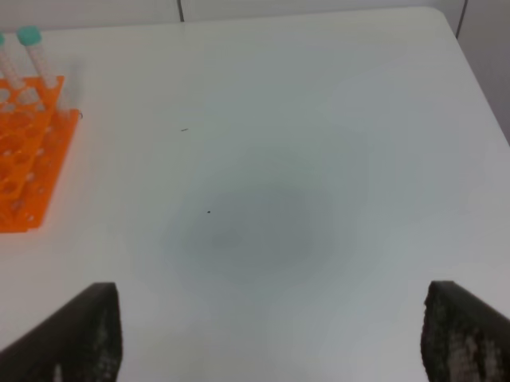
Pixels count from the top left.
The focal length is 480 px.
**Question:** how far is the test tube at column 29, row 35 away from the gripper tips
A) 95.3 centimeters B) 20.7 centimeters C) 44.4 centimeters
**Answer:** C

